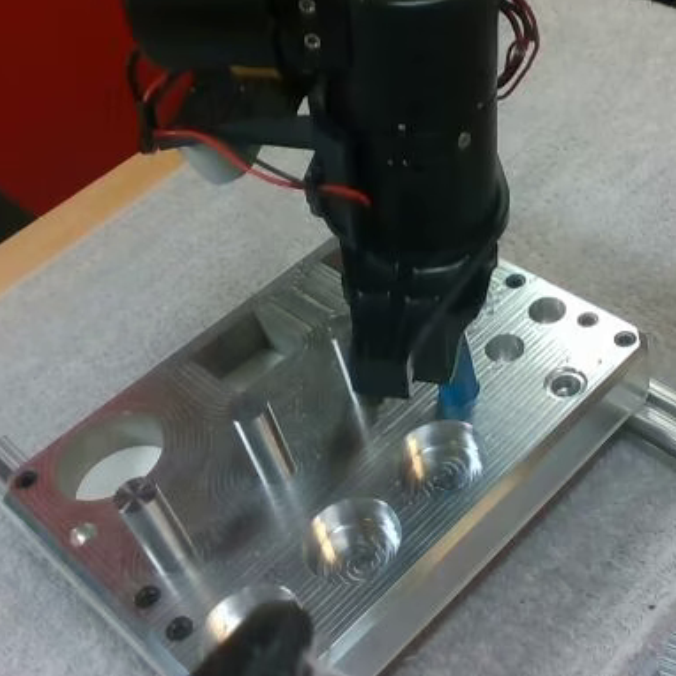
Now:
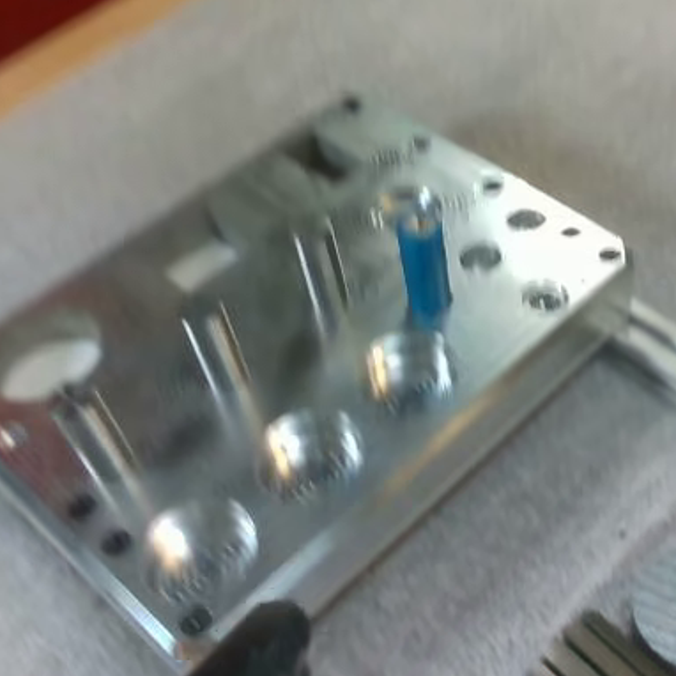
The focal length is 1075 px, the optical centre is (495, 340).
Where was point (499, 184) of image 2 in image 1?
[522, 281]
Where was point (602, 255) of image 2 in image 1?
[618, 341]
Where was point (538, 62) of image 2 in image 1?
[559, 163]
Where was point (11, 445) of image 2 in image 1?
[83, 542]
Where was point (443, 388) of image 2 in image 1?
[474, 472]
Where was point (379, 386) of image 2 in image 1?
[415, 473]
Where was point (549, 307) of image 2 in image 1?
[569, 391]
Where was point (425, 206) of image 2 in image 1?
hidden
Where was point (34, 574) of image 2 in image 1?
[105, 664]
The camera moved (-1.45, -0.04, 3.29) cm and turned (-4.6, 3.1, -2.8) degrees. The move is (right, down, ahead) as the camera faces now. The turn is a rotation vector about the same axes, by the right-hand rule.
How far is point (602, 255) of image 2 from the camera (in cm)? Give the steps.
Match in image 1: (618, 341)
Lens distortion: small
Corrected for the turn = (618, 341) rotated by (4.6, -3.1, 2.8) degrees = (562, 259)
Disparity in x = 562 - 602 = -40 px
Pixels from centre = 562 - 495 = 67 px
Depth = (focal length * move right - pixels from centre * move ahead) / disparity = (1075 * (-1.45) - 67 * 3.29) / (-40) = (-1558.75 - 220.43) / (-40) = -1779.18 / (-40) = 44.5 cm
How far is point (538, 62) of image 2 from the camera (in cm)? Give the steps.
Match in image 1: (559, 163)
Lens distortion: small
Corrected for the turn = (559, 163) rotated by (4.6, -3.1, 2.8) degrees = (512, 75)
Disparity in x = 512 - 538 = -26 px
Pixels from centre = 512 - 495 = 17 px
Depth = (focal length * move right - pixels from centre * move ahead) / disparity = (1075 * (-1.45) - 17 * 3.29) / (-26) = (-1558.75 - 55.93) / (-26) = -1614.68 / (-26) = 62.1 cm
